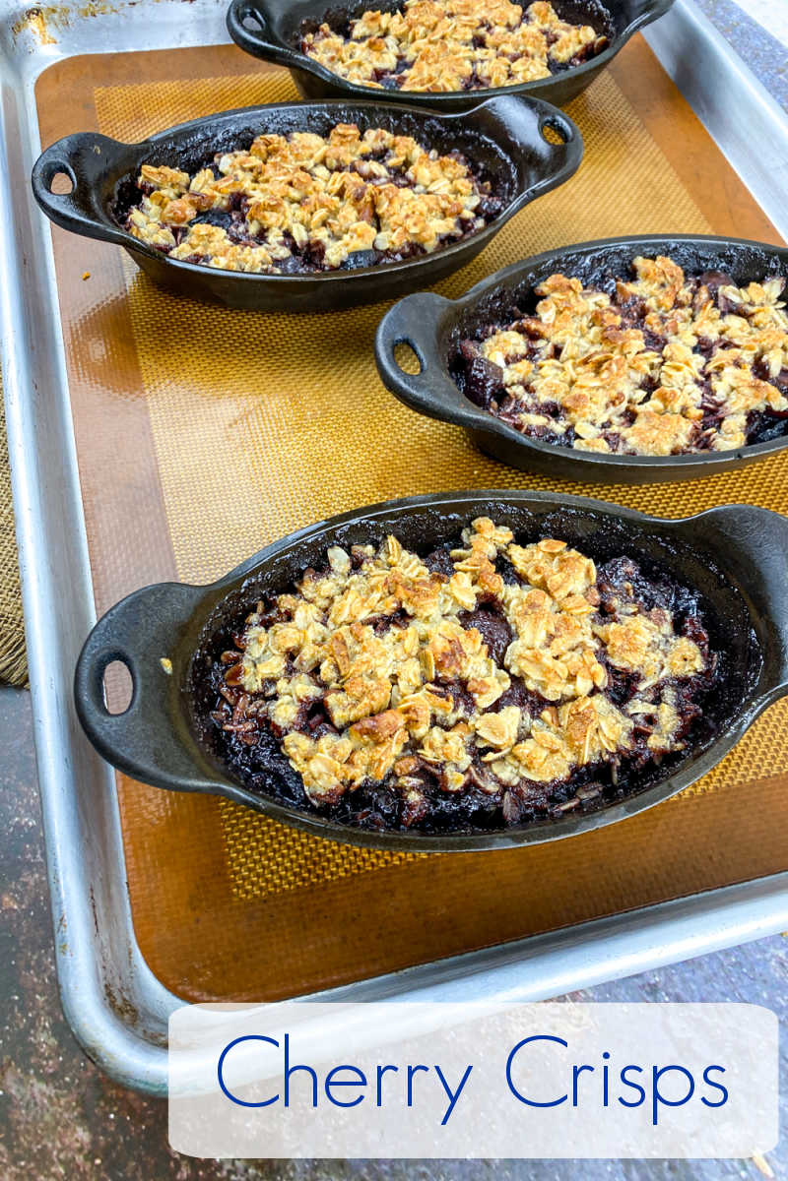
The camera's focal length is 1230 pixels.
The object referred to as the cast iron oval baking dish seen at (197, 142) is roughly 8 inches long.
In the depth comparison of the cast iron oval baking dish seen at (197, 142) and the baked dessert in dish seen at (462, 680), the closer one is the baked dessert in dish.
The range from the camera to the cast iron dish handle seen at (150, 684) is 13 inches.
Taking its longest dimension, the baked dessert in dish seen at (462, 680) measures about 6 inches.
